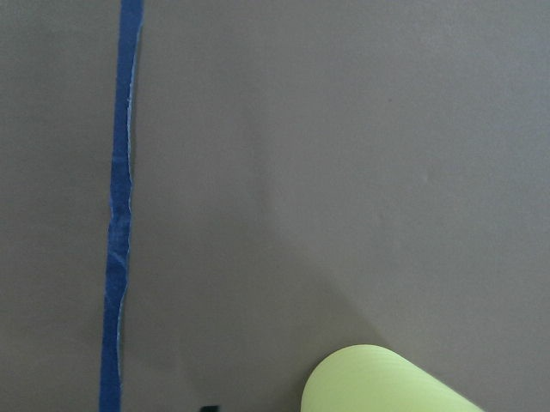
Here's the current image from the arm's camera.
**I want to know how far the spot at pixel [47, 221] is from the camera. Give it in cm. Number only.**
18

**How far away does the spot at pixel [86, 298] sit from the point where this was shot? Give it in cm. Number only.**
18

**camera to the spot at pixel [16, 289] distance pls
Give it in cm. Number only.**
18

**Guess how far the spot at pixel [215, 104] is from the lens. Give it in cm. Number only.**
18

